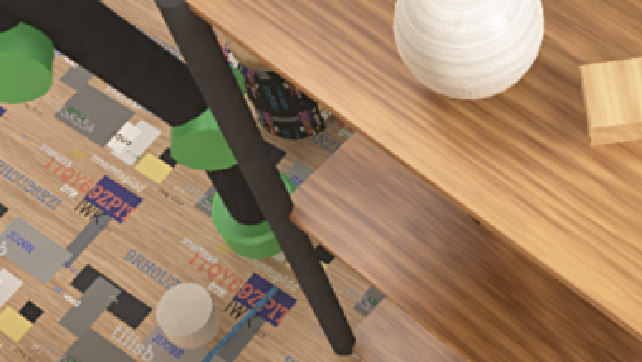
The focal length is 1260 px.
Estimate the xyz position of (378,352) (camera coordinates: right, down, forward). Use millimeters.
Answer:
(46, 139, 1017)

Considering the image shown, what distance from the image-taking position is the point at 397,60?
1.945ft

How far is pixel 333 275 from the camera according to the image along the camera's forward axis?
42.06 inches

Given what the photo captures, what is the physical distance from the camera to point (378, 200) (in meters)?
0.822

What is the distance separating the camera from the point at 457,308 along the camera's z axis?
30.41 inches

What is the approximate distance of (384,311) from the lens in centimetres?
103.4

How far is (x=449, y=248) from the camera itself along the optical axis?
2.605 feet

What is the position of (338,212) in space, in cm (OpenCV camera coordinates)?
(1.2, 2.1, 82.4)

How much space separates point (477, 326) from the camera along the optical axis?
2.505 ft

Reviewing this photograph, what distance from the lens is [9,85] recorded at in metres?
0.838
